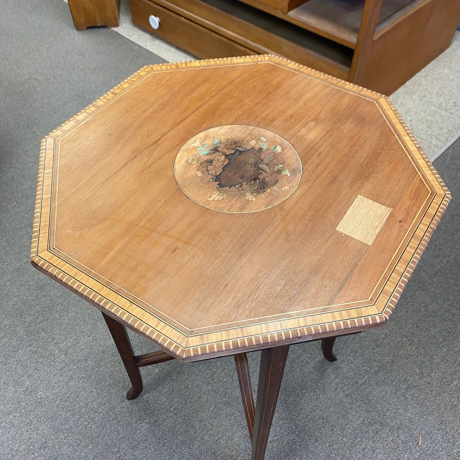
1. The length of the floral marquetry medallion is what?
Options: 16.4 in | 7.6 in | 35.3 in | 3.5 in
7.6 in
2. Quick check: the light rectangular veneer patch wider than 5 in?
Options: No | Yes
No
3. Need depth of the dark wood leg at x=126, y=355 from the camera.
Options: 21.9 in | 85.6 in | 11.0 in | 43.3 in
43.3 in
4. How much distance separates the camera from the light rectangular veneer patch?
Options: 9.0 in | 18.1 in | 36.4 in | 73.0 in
36.4 in
